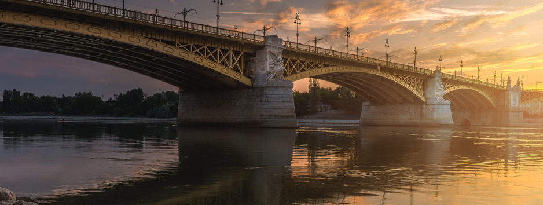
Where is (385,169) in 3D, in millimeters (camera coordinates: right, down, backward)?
(4173, 2455, -14890)

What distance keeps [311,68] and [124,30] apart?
32850mm

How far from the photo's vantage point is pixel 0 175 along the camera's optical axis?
1219 cm

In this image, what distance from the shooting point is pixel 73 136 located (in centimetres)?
3370

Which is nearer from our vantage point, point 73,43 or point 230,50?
point 73,43

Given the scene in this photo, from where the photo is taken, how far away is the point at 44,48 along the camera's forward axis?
4502cm

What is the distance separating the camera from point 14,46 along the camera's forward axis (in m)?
43.5

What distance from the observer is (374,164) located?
1632cm

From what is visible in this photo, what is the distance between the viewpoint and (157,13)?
44.2 m

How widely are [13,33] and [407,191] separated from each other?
3910 centimetres

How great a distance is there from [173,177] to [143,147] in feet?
39.6

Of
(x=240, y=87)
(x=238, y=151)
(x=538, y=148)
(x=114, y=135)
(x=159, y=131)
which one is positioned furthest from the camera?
(x=240, y=87)

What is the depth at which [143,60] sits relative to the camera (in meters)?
49.1

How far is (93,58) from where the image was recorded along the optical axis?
1991 inches

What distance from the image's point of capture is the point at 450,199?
9.43 m

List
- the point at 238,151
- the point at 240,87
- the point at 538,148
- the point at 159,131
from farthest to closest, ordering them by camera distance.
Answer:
the point at 240,87 > the point at 159,131 > the point at 538,148 > the point at 238,151

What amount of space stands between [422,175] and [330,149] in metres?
10.3

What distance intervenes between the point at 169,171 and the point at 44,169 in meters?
4.24

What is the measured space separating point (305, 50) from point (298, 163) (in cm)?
4404

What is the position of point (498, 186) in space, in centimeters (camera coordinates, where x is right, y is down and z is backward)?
(639, 235, -1150)

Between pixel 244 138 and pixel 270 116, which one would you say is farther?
pixel 270 116

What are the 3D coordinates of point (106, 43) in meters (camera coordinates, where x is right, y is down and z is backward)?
(-17.14, -6.09, -41.07)

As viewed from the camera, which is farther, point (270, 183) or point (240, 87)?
point (240, 87)
